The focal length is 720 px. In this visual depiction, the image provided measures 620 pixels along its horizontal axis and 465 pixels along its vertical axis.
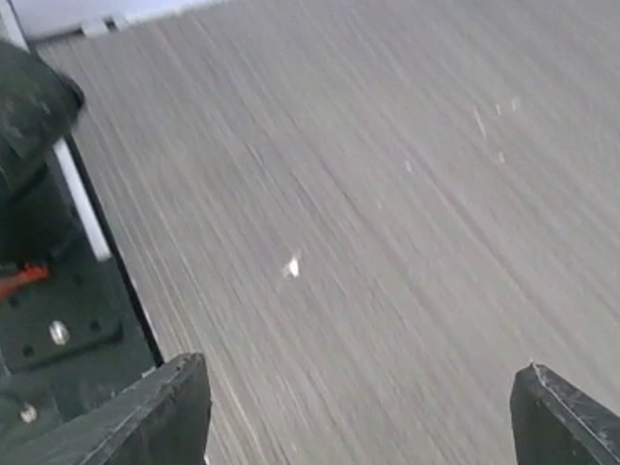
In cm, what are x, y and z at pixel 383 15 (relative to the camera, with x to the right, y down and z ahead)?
(6.9, -19.8, 68.1)

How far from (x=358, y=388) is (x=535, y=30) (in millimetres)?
407

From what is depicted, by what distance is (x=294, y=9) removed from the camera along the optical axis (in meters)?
0.693

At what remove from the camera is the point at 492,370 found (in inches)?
16.85

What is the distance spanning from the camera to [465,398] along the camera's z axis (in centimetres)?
41.6

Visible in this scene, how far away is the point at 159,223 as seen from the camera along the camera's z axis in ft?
1.707

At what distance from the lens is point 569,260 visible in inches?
19.00

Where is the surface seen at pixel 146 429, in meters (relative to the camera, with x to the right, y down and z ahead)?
(-0.024, 0.030, 0.109)

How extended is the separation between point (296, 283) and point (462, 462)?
0.160m

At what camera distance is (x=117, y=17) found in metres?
0.726

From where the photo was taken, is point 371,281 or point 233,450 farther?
point 371,281

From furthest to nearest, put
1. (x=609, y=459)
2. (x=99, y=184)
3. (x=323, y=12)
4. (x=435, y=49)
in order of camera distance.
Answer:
(x=323, y=12) > (x=435, y=49) > (x=99, y=184) > (x=609, y=459)

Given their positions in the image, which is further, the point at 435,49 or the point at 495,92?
the point at 435,49

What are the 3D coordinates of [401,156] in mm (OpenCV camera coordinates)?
(71, -57, 556)

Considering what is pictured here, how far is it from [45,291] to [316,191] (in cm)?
19.6

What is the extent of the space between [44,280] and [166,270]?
7.6 cm

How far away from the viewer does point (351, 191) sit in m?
0.534

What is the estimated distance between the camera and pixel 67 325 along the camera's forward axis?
1.492 feet

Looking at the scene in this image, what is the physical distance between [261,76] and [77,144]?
160 mm

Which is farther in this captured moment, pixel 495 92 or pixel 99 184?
pixel 495 92

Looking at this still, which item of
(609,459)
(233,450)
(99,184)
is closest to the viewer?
(609,459)

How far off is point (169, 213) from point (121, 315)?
3.64 inches

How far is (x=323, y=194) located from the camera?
0.532m
